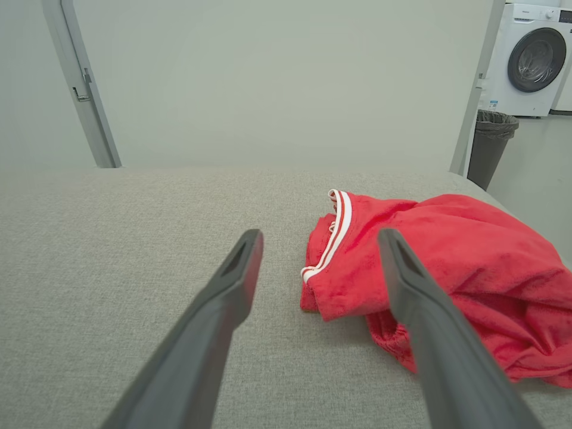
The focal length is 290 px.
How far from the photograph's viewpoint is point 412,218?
0.236m

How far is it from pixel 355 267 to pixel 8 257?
331mm

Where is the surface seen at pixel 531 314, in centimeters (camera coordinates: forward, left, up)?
(18.0, -16.4, -6.7)

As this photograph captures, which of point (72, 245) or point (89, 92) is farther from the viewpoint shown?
point (89, 92)

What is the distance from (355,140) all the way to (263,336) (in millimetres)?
639

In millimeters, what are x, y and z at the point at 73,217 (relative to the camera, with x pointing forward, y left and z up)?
(353, 243, -3)

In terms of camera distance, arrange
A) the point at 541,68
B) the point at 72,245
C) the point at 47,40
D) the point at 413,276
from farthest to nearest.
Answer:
1. the point at 541,68
2. the point at 47,40
3. the point at 72,245
4. the point at 413,276

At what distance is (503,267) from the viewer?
17.7 centimetres

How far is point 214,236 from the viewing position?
313mm

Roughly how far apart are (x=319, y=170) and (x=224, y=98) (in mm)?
384

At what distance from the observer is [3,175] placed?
505mm

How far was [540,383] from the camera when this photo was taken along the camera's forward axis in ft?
0.601

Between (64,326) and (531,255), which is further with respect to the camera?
(64,326)

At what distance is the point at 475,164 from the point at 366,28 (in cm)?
73.9

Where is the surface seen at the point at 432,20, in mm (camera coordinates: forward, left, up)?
(606, -320, 425)

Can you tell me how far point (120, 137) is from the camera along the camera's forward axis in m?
0.812

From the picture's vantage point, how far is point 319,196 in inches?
15.46

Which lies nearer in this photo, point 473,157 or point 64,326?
point 64,326

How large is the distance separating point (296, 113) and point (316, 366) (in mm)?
642

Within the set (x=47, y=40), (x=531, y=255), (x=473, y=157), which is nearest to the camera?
(x=531, y=255)

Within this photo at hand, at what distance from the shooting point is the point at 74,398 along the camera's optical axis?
0.644ft

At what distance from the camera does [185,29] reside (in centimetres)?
66.4

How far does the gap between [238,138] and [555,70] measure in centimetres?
241.3
